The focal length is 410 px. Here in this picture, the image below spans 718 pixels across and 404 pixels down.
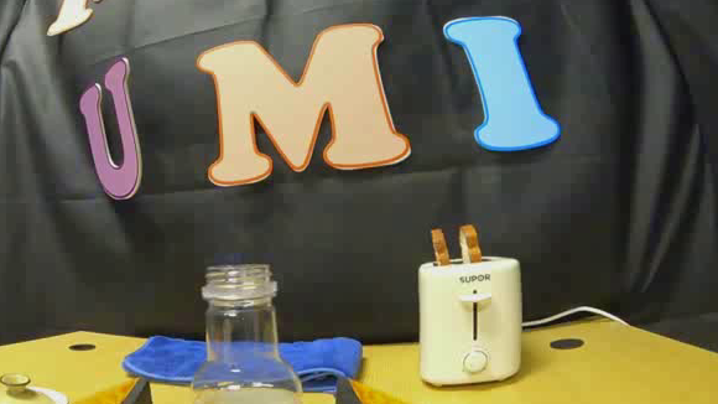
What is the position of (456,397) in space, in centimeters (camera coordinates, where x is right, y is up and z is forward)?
(11.0, -21.5, 34.5)

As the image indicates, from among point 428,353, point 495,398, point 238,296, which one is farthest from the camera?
point 428,353

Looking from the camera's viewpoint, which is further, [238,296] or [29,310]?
[29,310]

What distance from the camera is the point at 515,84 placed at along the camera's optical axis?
1.904 feet

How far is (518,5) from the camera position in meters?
0.597

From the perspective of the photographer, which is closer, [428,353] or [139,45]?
[428,353]

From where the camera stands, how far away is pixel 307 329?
1.926 feet

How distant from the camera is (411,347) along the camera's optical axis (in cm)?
54.5

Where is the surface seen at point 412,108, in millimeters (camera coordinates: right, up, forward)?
(88, 161, 594)

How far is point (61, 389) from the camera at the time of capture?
0.312 m

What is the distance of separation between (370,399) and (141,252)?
2.110 feet

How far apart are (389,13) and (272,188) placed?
40.3 cm

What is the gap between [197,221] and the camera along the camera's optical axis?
0.615 meters

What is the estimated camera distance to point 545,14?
587mm

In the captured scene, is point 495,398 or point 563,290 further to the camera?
point 563,290

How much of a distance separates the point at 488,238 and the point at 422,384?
0.267m

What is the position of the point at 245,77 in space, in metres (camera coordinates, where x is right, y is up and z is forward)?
(-0.182, 0.242, 0.621)

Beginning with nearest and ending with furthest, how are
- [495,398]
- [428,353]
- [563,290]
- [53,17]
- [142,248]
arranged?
[495,398] → [428,353] → [563,290] → [142,248] → [53,17]

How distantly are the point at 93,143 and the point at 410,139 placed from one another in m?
0.609

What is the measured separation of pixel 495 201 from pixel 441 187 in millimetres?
87

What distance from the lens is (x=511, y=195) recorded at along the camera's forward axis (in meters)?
0.569

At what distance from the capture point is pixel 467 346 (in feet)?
1.200

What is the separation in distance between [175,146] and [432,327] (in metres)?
0.536
